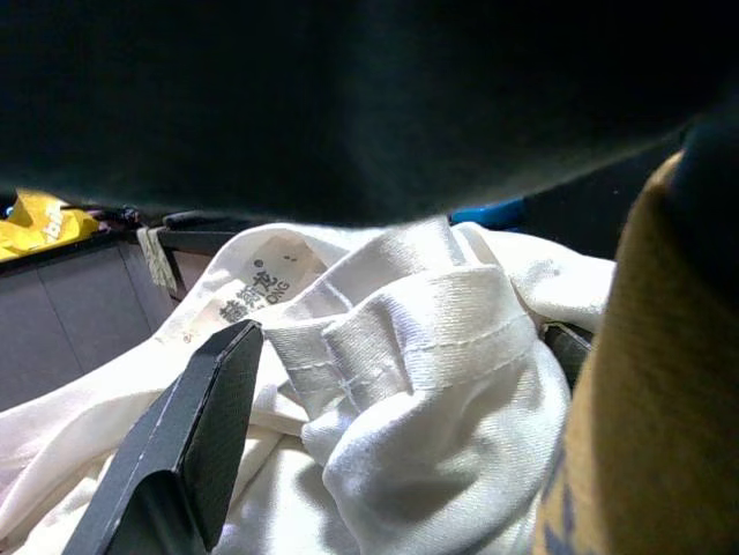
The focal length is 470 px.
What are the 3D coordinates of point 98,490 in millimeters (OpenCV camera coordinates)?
(-38, 29, 65)

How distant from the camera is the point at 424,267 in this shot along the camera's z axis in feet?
0.295

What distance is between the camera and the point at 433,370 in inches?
3.03

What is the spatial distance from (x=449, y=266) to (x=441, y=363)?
1.9 centimetres

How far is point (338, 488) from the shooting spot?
3.24 inches

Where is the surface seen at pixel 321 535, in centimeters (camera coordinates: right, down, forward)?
(-1.2, 6.0, 11.0)

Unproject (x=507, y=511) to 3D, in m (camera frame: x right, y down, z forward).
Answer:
(0.022, 0.038, 0.077)

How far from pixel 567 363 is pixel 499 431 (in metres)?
0.022

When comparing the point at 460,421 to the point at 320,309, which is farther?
the point at 320,309

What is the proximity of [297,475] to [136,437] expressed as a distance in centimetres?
5.3

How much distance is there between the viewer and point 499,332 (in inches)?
3.22

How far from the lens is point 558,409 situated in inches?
3.25

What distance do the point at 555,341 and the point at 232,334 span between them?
0.063 meters

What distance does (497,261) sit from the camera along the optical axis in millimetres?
106

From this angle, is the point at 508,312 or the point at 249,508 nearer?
the point at 508,312

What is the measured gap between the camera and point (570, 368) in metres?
0.089

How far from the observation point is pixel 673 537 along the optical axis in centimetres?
4.0

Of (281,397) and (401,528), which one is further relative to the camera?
(281,397)

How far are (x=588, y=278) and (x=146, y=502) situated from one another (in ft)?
0.291

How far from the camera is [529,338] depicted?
0.087 m

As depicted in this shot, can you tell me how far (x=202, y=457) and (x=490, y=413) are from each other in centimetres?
4.7
